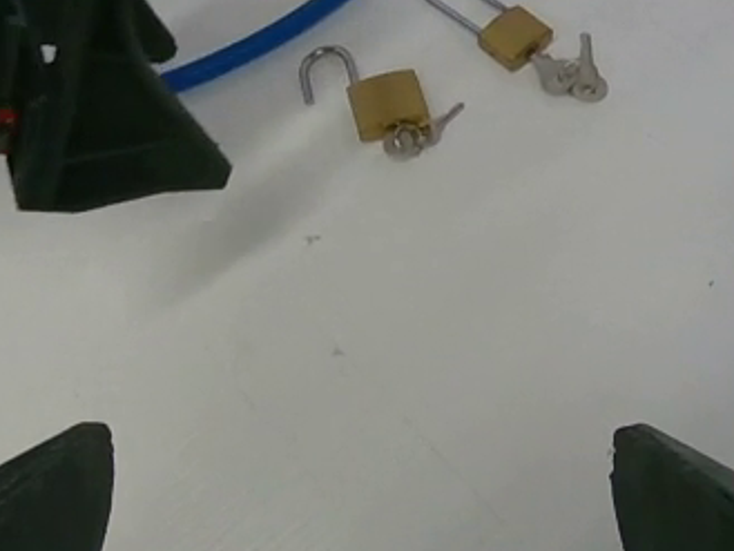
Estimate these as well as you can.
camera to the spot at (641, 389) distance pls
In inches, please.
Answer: Depth: 15.0 inches.
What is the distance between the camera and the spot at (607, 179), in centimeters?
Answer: Close to 43.1 centimeters.
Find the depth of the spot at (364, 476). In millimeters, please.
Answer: It's 377 millimeters away.
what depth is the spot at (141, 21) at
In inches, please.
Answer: 15.3 inches from the camera.
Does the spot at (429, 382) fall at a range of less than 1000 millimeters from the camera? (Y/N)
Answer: Y
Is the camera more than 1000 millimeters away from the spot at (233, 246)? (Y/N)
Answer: N
